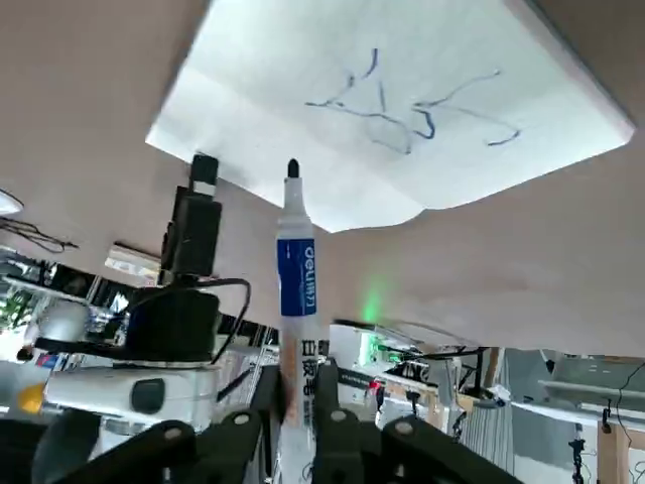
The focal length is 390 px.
Of the marker at (297,273) and the notebook at (383,112), the camera is farther from the notebook.
Of the spot at (107,442) and the spot at (520,227), the camera is farther from the spot at (520,227).
Of the spot at (254,68) and the spot at (188,112), the camera is farther from the spot at (188,112).
Of the spot at (150,109) and the spot at (447,286), the camera is farther from the spot at (447,286).
From the lens, the spot at (175,407) is about 285 millimetres away.
The 3D distance between the notebook at (383,112) and the marker at (297,273) comes to 138 millimetres.
